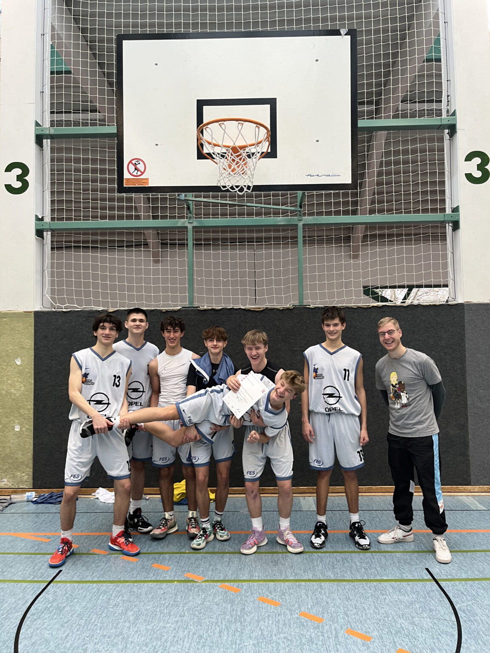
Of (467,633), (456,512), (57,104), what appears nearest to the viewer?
(467,633)

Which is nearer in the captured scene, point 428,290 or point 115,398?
point 115,398

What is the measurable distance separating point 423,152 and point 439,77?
1042 millimetres

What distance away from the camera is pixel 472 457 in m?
4.82

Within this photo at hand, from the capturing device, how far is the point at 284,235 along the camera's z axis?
30.9ft

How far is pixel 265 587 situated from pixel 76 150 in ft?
23.6

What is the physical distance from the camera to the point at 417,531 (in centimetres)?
387

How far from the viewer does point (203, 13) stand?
634 centimetres

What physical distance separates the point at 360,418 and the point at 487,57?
4.19 m

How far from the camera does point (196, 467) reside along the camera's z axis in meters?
3.64

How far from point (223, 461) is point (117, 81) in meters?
3.84

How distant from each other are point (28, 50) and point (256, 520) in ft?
17.7

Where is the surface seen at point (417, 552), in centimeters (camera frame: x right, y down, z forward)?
(127, 166, 347)

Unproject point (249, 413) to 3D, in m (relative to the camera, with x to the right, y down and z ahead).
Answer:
(0.04, 0.63, 3.42)

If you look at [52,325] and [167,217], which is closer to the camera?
[52,325]

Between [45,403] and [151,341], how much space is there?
4.18ft

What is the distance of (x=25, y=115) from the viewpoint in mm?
5148

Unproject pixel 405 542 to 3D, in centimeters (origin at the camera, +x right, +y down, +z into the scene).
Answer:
(124, 167, 365)

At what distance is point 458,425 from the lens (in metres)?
4.84

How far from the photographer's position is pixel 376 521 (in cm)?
406

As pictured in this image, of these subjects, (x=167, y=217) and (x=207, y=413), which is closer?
(x=207, y=413)

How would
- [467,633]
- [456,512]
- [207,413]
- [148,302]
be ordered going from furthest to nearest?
[148,302]
[456,512]
[207,413]
[467,633]

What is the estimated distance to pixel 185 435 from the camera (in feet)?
11.7
